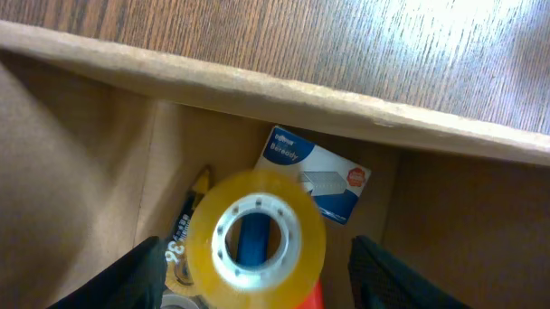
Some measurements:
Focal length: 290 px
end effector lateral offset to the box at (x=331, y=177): Right by 3.3 centimeters
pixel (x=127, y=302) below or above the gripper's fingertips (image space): Below
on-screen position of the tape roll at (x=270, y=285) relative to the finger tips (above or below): Below
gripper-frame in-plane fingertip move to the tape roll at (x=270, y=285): Right by 0.4 centimeters, then down by 2.4 centimeters
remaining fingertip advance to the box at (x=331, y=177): 4.5 centimeters
